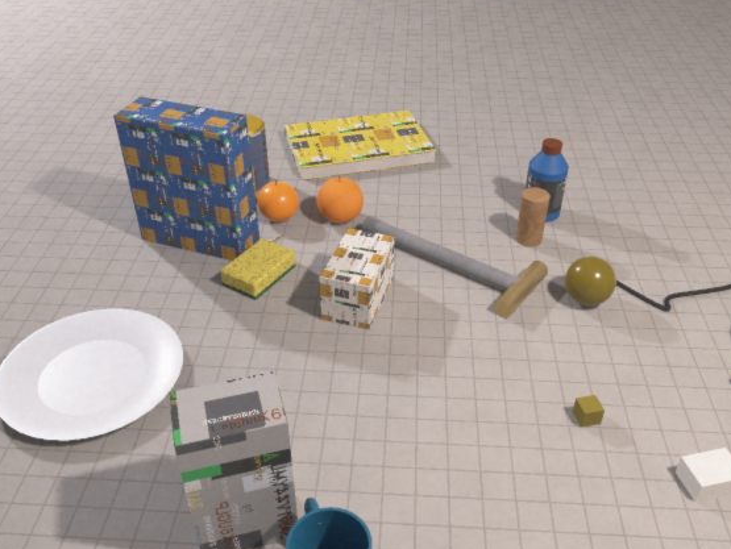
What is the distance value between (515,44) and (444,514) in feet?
4.279

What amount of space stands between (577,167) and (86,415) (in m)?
0.895

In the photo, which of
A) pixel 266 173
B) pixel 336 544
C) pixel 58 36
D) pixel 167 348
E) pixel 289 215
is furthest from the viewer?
pixel 58 36

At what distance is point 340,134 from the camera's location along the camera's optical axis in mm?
1352

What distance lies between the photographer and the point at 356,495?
2.540 ft

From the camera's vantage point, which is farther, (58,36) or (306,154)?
(58,36)

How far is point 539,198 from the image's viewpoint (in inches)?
42.48

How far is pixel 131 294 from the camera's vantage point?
103.4 cm

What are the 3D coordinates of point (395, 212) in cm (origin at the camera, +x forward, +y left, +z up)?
(119.4, -4.9, 9.9)

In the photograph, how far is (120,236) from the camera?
1144 mm

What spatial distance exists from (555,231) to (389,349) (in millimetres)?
372

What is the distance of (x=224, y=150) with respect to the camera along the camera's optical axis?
3.205 feet

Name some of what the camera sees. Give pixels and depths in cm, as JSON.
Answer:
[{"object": "block", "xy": [710, 474], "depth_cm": 76.2}, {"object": "book", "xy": [358, 145], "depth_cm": 132.0}, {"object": "box", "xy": [190, 175], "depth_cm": 102.4}]

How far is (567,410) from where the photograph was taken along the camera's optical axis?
34.08 inches

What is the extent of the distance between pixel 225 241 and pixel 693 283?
66.7 centimetres

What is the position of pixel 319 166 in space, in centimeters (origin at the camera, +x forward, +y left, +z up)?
(126.7, 7.8, 18.3)

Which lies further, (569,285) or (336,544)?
(569,285)

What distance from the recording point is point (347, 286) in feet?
3.088
